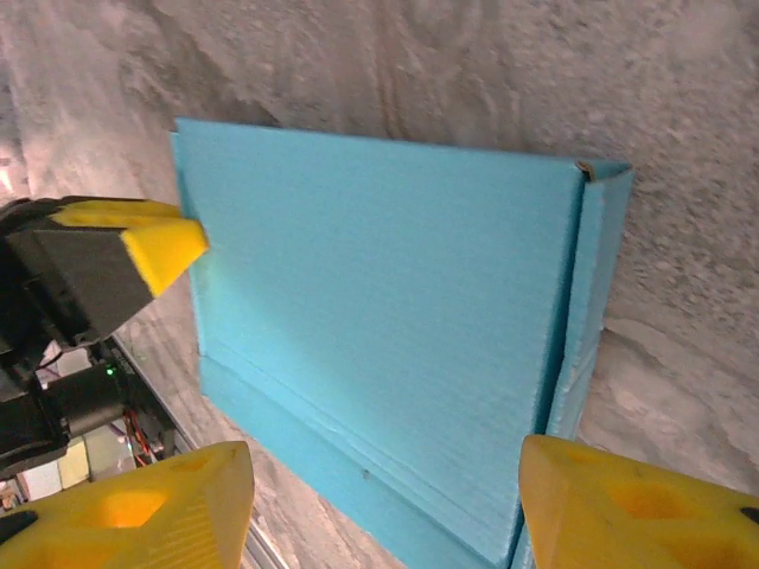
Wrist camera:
How would the gripper need to translate, in its own coordinates, for its tips to touch the paper box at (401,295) in inches?
0.2 inches to the right, then 0.2 inches up, then 2.5 inches forward
